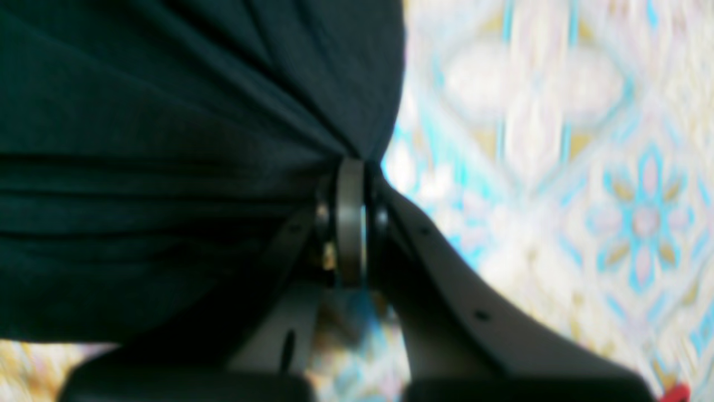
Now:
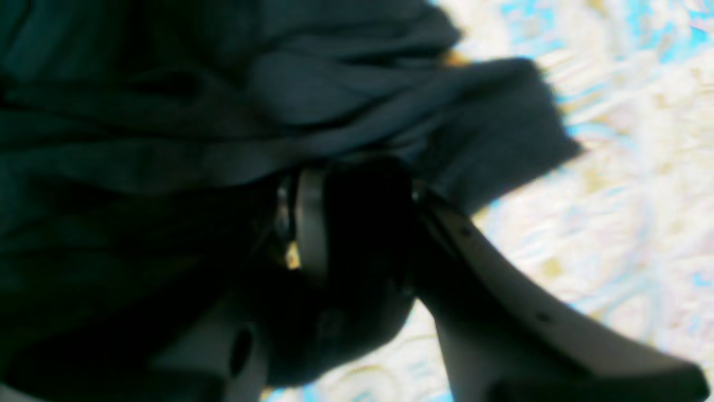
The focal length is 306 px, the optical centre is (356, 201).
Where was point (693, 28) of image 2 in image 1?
out of view
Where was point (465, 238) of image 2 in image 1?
on the gripper
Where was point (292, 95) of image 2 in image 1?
out of view
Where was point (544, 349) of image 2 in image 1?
on the gripper
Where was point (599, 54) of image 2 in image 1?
out of view
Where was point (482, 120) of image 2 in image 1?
out of view
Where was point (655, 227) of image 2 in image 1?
out of view
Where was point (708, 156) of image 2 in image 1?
out of view
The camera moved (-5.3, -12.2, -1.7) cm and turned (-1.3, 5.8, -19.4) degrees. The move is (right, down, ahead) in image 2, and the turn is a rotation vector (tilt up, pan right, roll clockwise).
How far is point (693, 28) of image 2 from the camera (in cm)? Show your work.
Same point in image 1: out of view, so can't triangulate
Depth: about 14.4 cm
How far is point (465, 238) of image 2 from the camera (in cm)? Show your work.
Same point in image 1: it moves with the camera, so can't triangulate
Depth: about 7.8 cm
